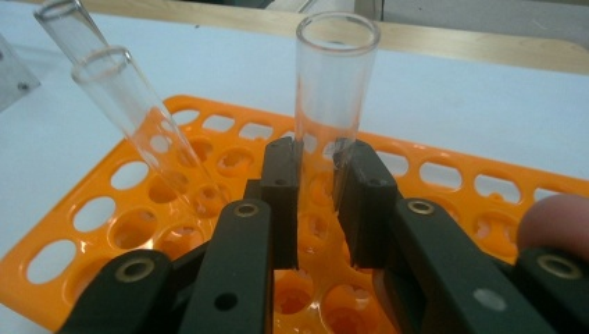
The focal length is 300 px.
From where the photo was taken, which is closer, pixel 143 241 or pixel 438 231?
pixel 438 231

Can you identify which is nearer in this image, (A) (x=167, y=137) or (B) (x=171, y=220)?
(A) (x=167, y=137)

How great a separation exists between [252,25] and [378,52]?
0.178 meters

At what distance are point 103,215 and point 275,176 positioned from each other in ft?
0.331

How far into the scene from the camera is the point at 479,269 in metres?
0.055

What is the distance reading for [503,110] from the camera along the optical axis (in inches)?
8.86

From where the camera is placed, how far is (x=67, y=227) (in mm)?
124

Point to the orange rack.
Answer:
(431, 181)

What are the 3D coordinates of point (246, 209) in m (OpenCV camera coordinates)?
(-0.012, 0.011, 0.076)

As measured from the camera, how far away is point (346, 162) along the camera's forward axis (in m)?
0.083

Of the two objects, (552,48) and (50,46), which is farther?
(50,46)

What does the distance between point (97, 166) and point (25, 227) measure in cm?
8.8

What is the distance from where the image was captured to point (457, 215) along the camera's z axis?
0.103 m

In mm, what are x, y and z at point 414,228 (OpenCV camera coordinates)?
(27, 14, 67)

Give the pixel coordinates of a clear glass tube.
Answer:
(334, 91)

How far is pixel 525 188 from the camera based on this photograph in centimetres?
12.4

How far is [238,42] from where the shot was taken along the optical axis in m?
0.315

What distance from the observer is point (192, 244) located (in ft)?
0.375

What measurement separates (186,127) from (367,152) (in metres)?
0.106
